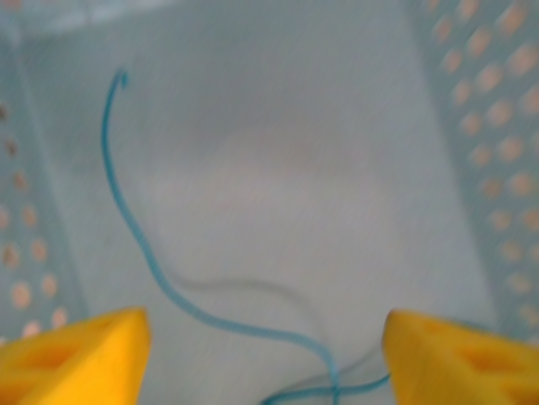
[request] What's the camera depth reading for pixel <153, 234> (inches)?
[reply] Somewhere near 6.2 inches.
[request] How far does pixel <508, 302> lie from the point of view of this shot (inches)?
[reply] About 6.0 inches from the camera.
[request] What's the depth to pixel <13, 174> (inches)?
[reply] It's roughly 5.1 inches from the lens.
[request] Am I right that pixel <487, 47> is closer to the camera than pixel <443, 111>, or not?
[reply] yes
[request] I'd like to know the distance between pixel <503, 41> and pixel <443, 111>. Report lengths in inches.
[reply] approx 1.6 inches
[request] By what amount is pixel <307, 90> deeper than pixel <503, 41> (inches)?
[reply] Close to 1.7 inches.
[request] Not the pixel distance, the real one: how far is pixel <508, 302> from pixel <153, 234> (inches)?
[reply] 6.7 inches
